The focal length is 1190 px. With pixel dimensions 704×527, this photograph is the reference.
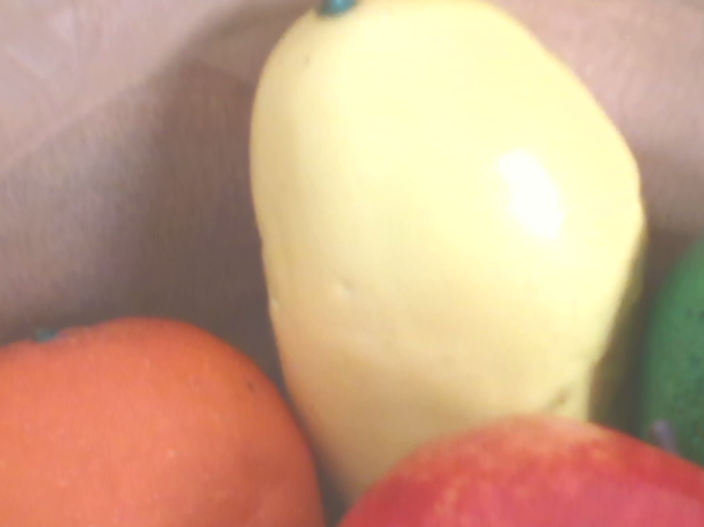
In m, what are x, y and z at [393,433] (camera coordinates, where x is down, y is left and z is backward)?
(0.025, -0.006, -0.177)

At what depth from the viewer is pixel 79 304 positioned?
0.212m

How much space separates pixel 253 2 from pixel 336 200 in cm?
3.5

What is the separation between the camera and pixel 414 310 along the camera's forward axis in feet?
0.549

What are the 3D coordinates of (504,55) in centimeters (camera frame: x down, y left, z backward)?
(-3.0, -2.2, -17.0)

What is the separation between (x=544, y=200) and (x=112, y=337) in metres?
0.076

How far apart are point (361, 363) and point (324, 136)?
34 mm

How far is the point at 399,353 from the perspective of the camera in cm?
17.1

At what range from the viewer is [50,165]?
0.194 m

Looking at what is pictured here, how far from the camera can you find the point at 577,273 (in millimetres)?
167

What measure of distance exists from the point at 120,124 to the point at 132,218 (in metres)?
0.019

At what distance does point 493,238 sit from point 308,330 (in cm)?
3.2

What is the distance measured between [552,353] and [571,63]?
47mm

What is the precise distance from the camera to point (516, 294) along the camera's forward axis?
0.165m

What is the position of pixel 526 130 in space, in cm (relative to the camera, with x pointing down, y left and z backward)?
(-1.9, -2.4, -16.5)

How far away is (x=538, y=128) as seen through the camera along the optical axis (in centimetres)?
16.6

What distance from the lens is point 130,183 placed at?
0.650 feet

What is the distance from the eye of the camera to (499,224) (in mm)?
163
